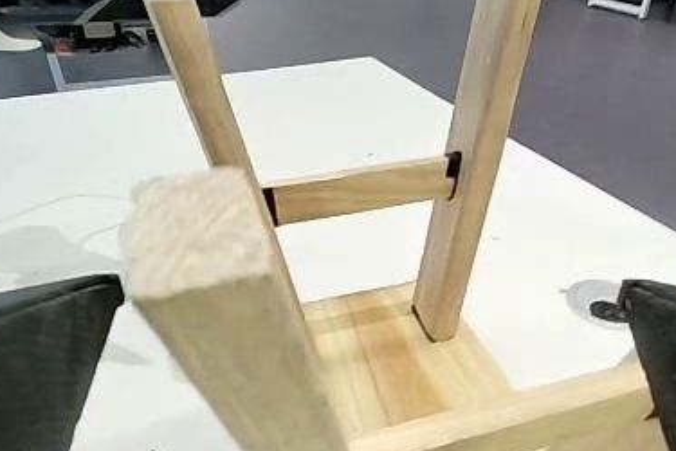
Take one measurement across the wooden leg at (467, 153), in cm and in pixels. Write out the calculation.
Real size ≈ 2.4 cm
Edge pixels: (448, 149), (497, 161)
Apparent size = √((497 − 448)² + (161 − 149)²) = 50 px
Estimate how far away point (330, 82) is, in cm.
79.3
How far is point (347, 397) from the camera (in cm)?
28.0
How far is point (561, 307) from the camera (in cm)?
39.9
